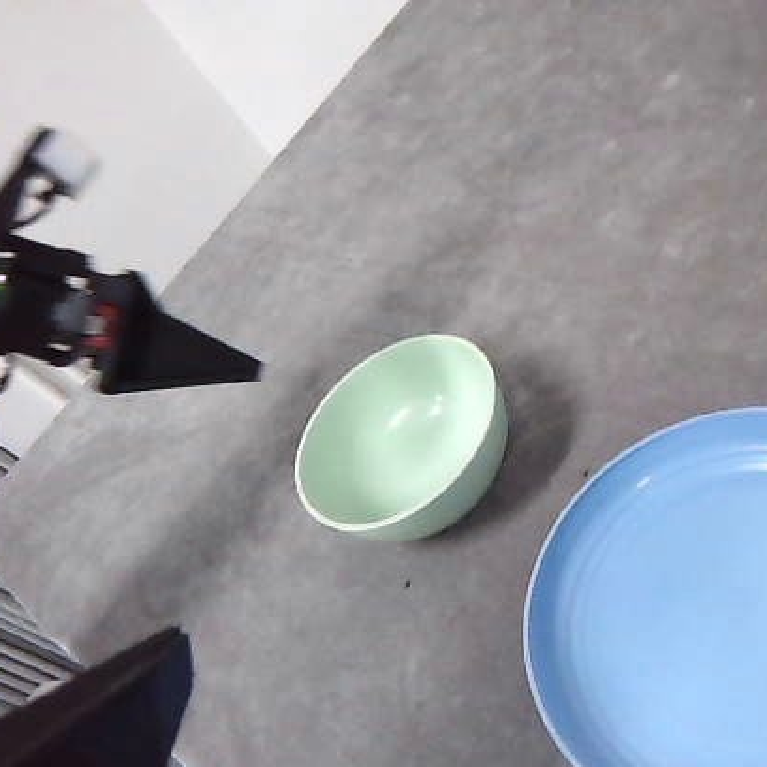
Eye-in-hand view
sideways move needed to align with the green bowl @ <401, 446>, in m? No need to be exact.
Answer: 0.07 m to the left
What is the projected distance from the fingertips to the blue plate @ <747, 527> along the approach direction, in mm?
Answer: 259 mm
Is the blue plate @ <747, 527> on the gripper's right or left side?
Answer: right
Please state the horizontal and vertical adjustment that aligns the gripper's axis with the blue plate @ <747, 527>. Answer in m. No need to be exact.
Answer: 0.12 m to the right and 0.11 m down
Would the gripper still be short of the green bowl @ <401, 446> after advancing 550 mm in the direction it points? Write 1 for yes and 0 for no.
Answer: 0
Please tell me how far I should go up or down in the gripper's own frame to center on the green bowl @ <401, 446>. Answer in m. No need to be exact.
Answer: 0.13 m down
